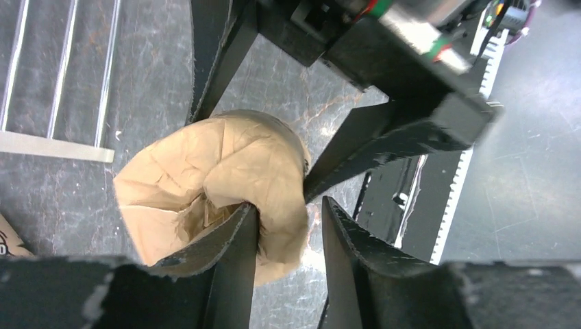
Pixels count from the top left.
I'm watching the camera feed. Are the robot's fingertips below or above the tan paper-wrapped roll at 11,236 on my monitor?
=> above
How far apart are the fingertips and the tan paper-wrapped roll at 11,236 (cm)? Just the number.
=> 39
